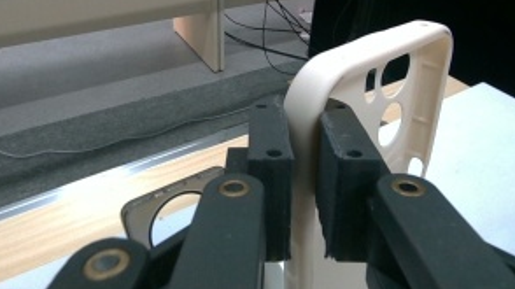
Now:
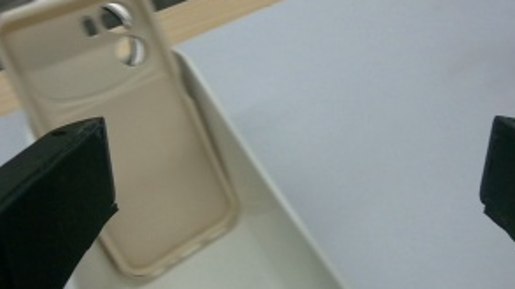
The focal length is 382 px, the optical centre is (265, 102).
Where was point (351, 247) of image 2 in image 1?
out of view
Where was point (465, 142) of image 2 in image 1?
out of view
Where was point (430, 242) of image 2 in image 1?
out of view
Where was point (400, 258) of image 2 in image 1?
out of view
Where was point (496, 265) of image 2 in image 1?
out of view
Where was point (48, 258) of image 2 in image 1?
on the gripper
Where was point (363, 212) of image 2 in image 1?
out of view
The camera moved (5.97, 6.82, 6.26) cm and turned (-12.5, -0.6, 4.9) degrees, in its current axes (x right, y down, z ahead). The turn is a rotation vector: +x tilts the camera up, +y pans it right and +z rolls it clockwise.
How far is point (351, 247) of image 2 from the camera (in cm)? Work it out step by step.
Same point in image 1: out of view, so can't triangulate
Depth ~ 25.3 cm
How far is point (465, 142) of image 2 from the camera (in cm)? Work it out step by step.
Same point in image 1: out of view, so can't triangulate
Depth ~ 31.0 cm
